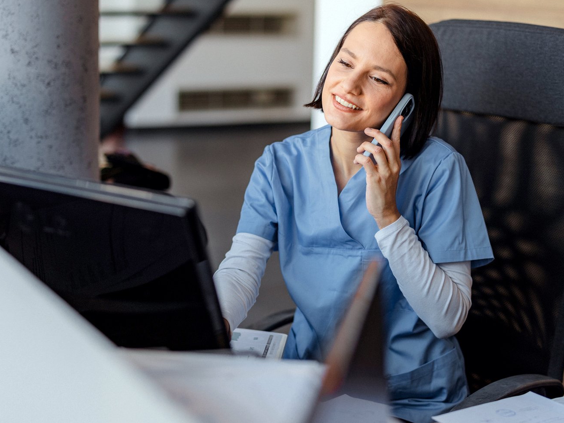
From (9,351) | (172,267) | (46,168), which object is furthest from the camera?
(46,168)

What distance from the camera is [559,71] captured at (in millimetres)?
1451

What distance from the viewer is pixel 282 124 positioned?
8151 millimetres

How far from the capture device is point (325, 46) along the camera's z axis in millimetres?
3191

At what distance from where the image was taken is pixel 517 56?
1520 mm

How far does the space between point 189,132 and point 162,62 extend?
215 cm

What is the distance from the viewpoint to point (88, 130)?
1.79 metres

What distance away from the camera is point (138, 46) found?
5545 millimetres

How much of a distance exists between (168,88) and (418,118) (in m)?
6.33

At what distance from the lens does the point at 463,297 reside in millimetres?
1378

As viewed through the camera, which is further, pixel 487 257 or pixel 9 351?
pixel 487 257

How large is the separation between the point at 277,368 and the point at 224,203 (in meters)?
4.63

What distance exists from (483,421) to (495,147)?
2.29 feet

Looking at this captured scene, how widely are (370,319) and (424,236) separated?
88 centimetres

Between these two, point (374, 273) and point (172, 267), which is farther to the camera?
point (172, 267)

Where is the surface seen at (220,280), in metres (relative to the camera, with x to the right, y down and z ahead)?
(-0.11, 0.12, 1.43)

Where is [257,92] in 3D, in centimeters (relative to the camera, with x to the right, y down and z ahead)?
(-24, -119, 802)

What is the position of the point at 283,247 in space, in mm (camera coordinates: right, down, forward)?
(2, 69, 1529)

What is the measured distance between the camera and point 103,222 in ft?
2.56

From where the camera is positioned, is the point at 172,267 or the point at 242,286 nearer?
the point at 172,267

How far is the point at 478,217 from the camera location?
1.43 metres

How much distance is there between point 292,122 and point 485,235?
6.88m

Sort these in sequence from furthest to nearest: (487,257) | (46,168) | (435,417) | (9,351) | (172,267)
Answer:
(46,168) → (487,257) → (435,417) → (172,267) → (9,351)
